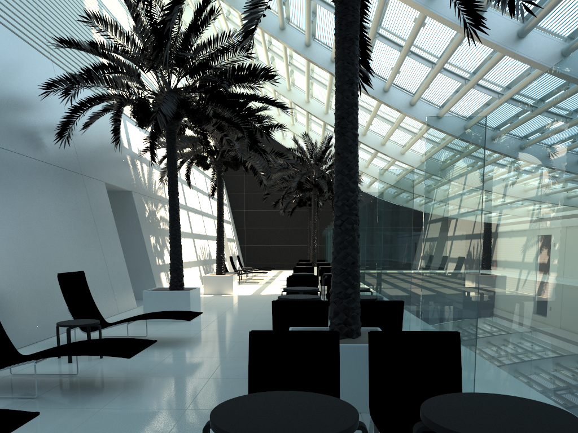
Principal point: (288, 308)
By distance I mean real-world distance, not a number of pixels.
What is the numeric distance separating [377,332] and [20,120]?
848 cm

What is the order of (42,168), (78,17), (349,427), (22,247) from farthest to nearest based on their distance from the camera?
(78,17)
(42,168)
(22,247)
(349,427)

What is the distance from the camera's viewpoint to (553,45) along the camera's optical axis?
978 centimetres

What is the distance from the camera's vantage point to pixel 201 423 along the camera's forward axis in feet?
14.2

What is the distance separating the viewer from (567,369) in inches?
114

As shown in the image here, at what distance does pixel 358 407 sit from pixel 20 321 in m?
5.84

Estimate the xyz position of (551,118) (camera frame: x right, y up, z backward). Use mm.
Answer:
(1647, 1192, -3085)

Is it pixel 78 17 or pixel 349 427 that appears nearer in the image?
pixel 349 427

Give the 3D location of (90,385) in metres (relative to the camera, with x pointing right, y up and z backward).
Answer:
(-2.23, -0.87, -5.52)

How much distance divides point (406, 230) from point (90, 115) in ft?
30.8

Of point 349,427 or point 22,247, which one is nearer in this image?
point 349,427

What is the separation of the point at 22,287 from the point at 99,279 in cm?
294

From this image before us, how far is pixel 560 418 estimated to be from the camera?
7.12 ft

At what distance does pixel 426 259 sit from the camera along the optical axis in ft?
14.4

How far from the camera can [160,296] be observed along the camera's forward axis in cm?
1029

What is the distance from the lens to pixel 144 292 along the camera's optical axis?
1029 centimetres

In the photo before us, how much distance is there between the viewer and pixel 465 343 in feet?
14.6

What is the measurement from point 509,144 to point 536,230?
849 mm

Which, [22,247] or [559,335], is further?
[22,247]

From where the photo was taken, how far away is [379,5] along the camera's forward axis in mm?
11168

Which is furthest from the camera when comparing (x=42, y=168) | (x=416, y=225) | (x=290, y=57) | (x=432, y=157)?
(x=290, y=57)

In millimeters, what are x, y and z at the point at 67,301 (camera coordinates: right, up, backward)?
(-3415, 102, -7586)

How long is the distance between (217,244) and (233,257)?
14.9m
